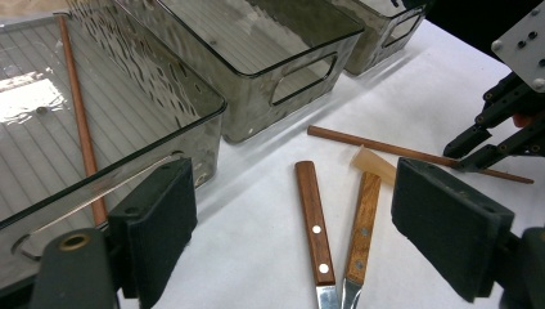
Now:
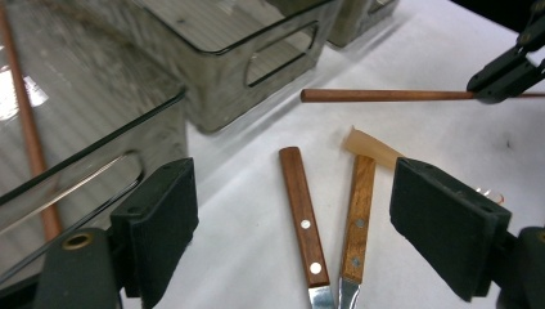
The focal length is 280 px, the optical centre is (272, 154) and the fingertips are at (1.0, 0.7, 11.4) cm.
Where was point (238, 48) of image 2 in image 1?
[269, 72]
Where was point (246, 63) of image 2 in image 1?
[273, 85]
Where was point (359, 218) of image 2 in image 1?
[363, 227]
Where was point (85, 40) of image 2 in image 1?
[135, 56]
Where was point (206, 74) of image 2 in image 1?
[239, 92]
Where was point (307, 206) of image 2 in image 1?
[319, 214]
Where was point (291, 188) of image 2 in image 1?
[304, 197]
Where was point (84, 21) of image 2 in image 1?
[139, 40]
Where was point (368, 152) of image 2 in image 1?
[374, 170]
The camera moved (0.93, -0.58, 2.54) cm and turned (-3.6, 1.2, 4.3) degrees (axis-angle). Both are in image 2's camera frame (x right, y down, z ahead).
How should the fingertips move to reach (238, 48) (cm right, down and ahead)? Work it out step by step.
In image 1: (269, 72)
Lens distortion: small
With the camera's turn undone = (269, 72) rotated by (3.6, -1.2, -4.3) degrees = (256, 53)
Disparity in x = 256 − 238 = 18 px
Pixels from centre = 256 − 272 = -16 px
Depth = (focal length × move right − pixels from centre × move ahead) ÷ disparity = (280 × 0.93 − (-16) × 2.54) ÷ 18 = (260.4 − (-40.64)) ÷ 18 = 301.04 ÷ 18 = 16.7 cm
Right of the camera = (x − centre x) × depth ÷ focal length = (238 − 272) × 16.7 ÷ 280 = -2.0 cm
Down from the camera = (y − centre y) × depth ÷ focal length = (48 − 154) × 16.7 ÷ 280 = -6.3 cm
Offset = (right, down, depth) − fingertips = (-2.0, -6.3, 16.7) − (1.0, 0.7, 11.4) = (-3.0, -7.0, 5.3) cm
Would the fingertips close on that exact spot? no
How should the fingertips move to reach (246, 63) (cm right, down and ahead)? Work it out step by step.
In image 1: (273, 85)
Lens distortion: small
With the camera's turn undone = (273, 85) rotated by (3.6, -1.2, -4.3) degrees = (261, 66)
Disparity in x = 261 − 246 = 15 px
Pixels from centre = 261 − 272 = -11 px
Depth = (focal length × move right − pixels from centre × move ahead) ÷ disparity = (280 × 0.93 − (-11) × 2.54) ÷ 15 = (260.4 − (-27.94)) ÷ 15 = 288.34 ÷ 15 = 19.2 cm
Right of the camera = (x − centre x) × depth ÷ focal length = (246 − 272) × 19.2 ÷ 280 = -1.8 cm
Down from the camera = (y − centre y) × depth ÷ focal length = (63 − 154) × 19.2 ÷ 280 = -6.2 cm
Offset = (right, down, depth) − fingertips = (-1.8, -6.2, 19.2) − (1.0, 0.7, 11.4) = (-2.8, -6.9, 7.8) cm
Would the fingertips close on that exact spot? no
